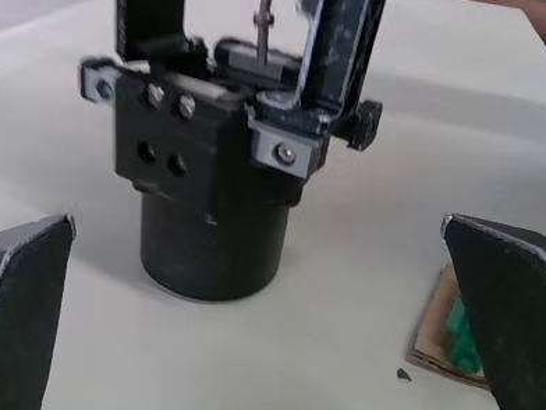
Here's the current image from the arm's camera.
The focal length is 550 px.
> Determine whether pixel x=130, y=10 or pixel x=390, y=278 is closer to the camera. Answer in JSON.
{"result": "pixel x=130, y=10"}
